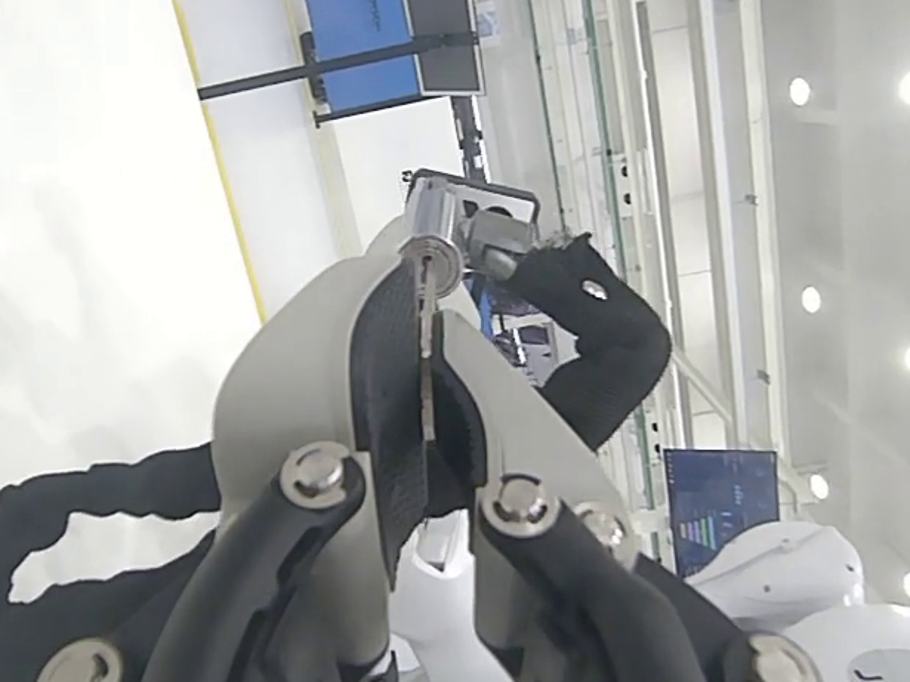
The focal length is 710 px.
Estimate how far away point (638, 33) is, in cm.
571.2
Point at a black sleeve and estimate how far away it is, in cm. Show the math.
Position in the image: (623, 343)
Edges: (518, 265), (642, 401)
Size in the image = √((642 − 518)² + (401 − 265)²) = 184 px
Actual size ≈ 5.0 cm
Depth = focal length × actual size ÷ size in the image = 710 × 5.0 ÷ 184 = 19.3 cm
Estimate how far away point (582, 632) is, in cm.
7.8
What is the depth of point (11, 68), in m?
0.429
